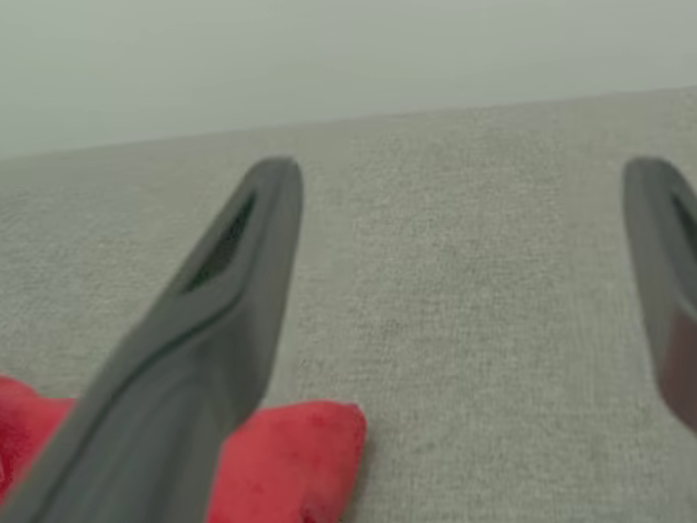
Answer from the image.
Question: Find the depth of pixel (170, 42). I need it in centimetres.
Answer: It's roughly 75.5 centimetres from the lens.

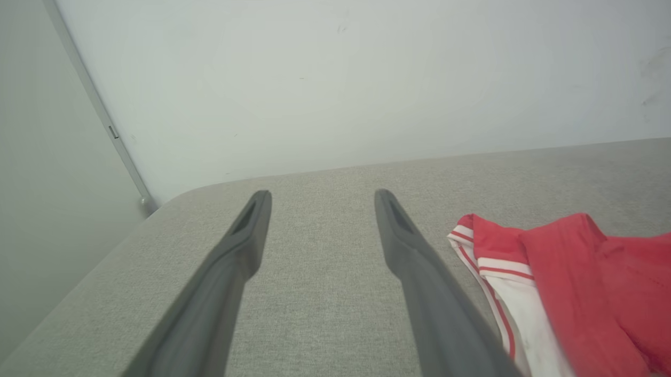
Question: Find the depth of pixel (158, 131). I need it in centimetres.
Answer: It's roughly 73.0 centimetres from the lens.

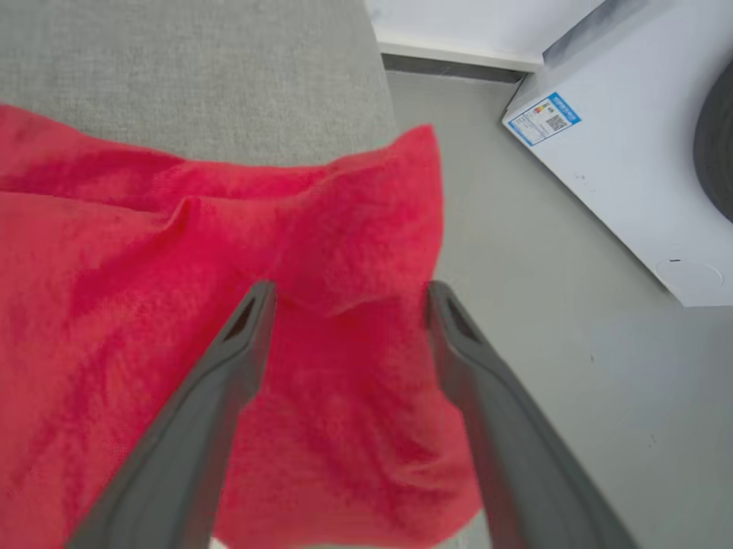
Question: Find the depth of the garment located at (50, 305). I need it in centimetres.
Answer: It's roughly 13.7 centimetres from the lens.

